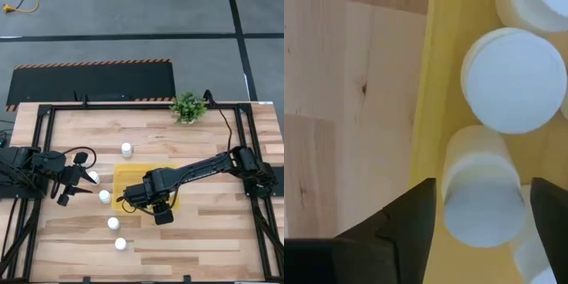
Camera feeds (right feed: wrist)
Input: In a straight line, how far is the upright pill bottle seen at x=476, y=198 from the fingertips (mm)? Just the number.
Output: 6
